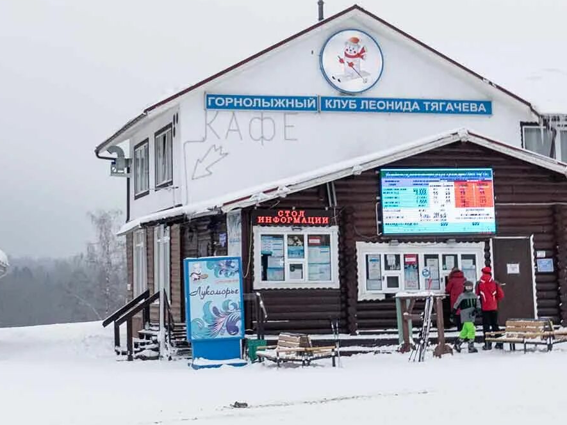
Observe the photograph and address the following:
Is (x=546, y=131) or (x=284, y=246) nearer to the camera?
(x=284, y=246)

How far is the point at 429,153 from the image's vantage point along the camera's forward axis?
23487mm

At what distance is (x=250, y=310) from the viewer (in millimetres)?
22579

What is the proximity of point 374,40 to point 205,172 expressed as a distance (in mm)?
5543

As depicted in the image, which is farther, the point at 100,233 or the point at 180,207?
the point at 100,233

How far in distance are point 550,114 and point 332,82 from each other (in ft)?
20.9

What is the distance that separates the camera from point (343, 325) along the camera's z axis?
23.0 meters

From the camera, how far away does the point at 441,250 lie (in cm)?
2371

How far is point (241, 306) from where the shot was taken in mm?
21008

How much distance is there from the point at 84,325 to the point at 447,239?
2061 centimetres

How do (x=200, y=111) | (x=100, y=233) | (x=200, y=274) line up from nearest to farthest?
(x=200, y=274), (x=200, y=111), (x=100, y=233)

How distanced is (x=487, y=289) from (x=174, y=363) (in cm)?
613

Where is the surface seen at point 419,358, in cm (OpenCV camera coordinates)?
(239, 257, 2025)

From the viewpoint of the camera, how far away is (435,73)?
94.4ft

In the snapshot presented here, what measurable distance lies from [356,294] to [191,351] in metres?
3.61

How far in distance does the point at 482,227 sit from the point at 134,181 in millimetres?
12942

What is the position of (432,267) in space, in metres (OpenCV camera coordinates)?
(3.07, 1.14, 23.66)

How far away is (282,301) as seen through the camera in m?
22.8

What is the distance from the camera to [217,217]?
937 inches

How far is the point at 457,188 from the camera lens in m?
23.6

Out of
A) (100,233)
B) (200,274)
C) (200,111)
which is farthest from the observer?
(100,233)

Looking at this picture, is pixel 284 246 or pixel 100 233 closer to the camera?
pixel 284 246

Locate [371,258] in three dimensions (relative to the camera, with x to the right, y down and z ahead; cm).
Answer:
(178, 93, 2328)
